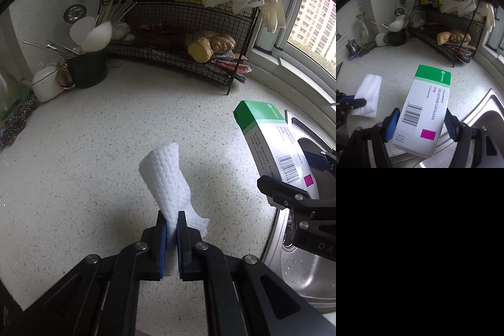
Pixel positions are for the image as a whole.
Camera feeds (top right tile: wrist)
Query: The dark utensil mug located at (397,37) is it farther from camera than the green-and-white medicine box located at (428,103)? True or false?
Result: true
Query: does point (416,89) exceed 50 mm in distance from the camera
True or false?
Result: true
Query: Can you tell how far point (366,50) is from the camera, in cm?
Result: 35.0 cm
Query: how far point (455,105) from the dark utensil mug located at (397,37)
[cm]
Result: 38.0 cm
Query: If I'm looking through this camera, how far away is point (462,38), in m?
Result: 0.197 m
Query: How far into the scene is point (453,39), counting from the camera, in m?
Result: 0.211 m
